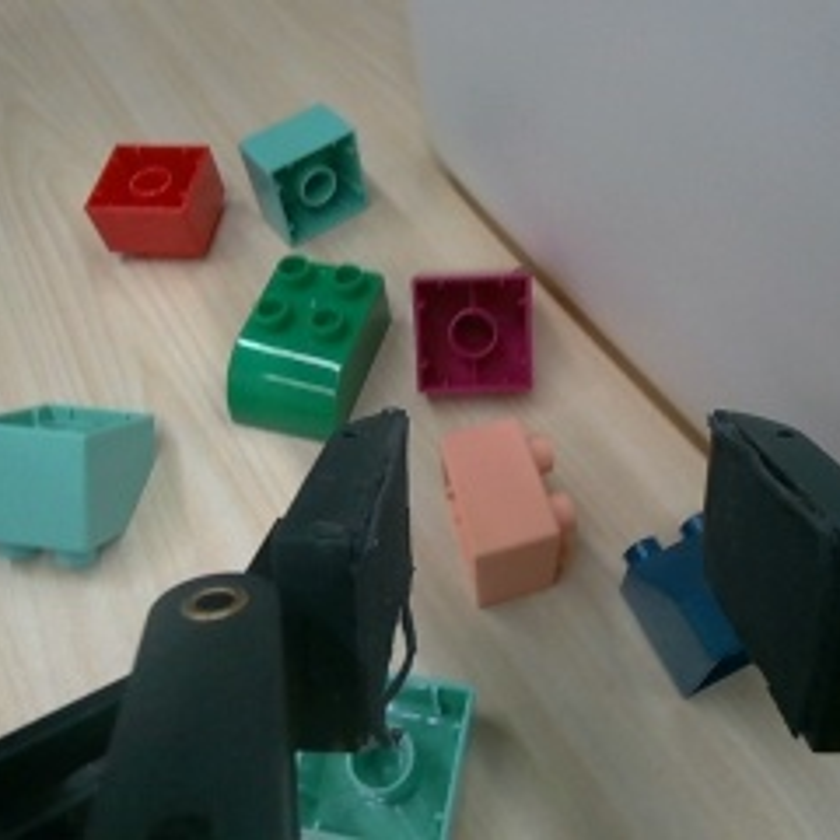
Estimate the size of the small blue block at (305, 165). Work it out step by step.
Real size ≈ 3.5 cm
Edge pixels: (284, 119), (332, 225)
Apparent size = √((332 - 284)² + (225 - 119)²) = 116 px
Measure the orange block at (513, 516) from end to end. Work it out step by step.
Real size ≈ 4.0 cm
Edge pixels: (490, 423), (532, 590)
Apparent size = √((532 - 490)² + (590 - 423)²) = 172 px
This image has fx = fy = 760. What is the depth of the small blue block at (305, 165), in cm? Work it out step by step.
Depth = focal length × real size / apparent size = 760 × 3.5 / 116 = 22.9 cm
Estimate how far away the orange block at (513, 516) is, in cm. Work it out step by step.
Depth = focal length × real size / apparent size = 760 × 4.0 / 172 = 17.7 cm
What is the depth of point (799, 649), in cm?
7.4
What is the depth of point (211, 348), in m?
0.228
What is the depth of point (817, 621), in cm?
7.1
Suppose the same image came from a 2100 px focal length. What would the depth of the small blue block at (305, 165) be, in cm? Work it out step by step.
Depth = focal length × real size / apparent size = 2100 × 3.5 / 116 = 63.4 cm
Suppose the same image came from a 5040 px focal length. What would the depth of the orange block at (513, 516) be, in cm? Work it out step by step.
Depth = focal length × real size / apparent size = 5040 × 4.0 / 172 = 117.2 cm
